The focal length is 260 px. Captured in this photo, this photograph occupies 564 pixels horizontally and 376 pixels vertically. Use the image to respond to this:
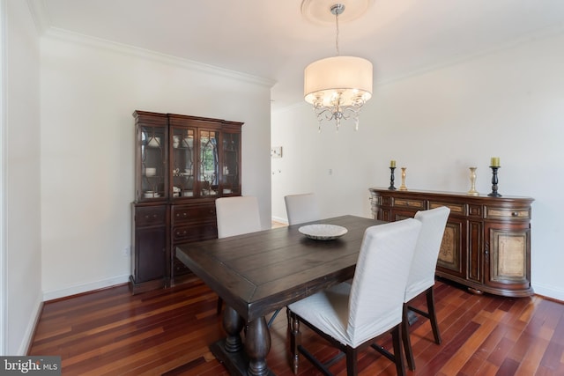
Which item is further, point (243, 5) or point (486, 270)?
point (486, 270)

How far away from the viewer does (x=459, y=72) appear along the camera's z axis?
319 cm

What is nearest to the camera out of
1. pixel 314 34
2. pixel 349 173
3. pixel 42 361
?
pixel 42 361

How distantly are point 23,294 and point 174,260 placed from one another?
48.2 inches

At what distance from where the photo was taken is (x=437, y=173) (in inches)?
136

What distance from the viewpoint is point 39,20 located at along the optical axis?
2.31 m

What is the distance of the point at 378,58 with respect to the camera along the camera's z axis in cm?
319

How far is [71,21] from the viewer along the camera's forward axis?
2.43 meters

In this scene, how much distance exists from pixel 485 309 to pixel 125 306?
3.35 metres

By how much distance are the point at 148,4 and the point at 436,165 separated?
358 centimetres

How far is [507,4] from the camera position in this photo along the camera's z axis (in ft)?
7.04

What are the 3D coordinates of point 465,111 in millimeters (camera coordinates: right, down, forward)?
(2191, -914, 3156)

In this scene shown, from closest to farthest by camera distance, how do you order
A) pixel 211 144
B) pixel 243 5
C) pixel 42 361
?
1. pixel 42 361
2. pixel 243 5
3. pixel 211 144

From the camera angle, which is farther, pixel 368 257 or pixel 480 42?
pixel 480 42

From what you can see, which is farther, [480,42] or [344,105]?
[480,42]

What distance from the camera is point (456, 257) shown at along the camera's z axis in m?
2.88

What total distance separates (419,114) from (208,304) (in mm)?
3500

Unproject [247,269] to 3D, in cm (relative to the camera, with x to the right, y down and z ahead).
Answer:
(-19, 45, 148)

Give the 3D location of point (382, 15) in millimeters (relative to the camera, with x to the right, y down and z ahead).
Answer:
(870, -1490, 2283)

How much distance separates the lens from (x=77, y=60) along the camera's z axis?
8.84 feet

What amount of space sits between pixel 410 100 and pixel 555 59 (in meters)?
1.43

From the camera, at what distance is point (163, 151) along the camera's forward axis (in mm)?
2996

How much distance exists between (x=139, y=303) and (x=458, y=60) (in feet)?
14.5
